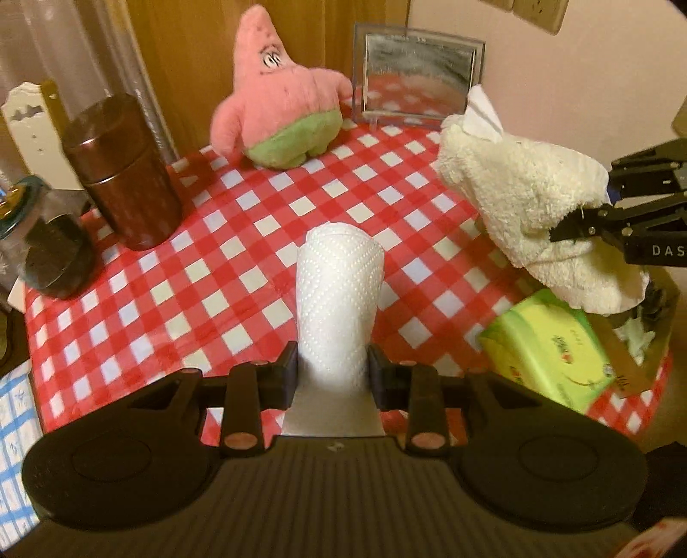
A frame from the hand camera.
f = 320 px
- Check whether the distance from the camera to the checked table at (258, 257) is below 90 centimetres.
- yes
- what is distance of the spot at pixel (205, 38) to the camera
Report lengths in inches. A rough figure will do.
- 14 inches, roughly.
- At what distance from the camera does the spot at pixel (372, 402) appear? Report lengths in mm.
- Around 127 millimetres.
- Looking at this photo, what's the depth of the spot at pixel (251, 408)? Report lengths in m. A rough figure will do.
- The spot at pixel (251, 408) sits about 0.07 metres away.
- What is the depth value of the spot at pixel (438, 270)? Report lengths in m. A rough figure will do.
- That's 0.38 metres.
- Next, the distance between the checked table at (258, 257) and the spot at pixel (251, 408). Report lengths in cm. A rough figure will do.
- My estimate is 33 centimetres.
